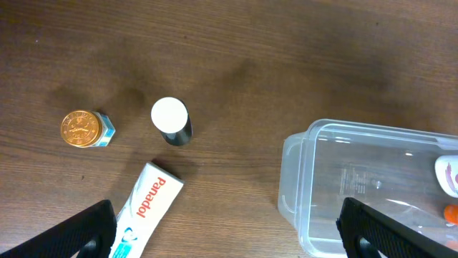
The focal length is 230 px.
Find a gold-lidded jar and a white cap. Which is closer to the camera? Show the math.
Gold-lidded jar: pixel (84, 129), depth ≈ 24.3 cm
White cap: pixel (170, 122), depth ≈ 19.8 cm
Comparison: 19.8 < 24.3
Answer: white cap
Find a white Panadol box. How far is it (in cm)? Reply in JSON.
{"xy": [147, 214], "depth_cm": 26.2}
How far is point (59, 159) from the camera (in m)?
0.283
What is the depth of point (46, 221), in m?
0.276
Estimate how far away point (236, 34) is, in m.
0.328
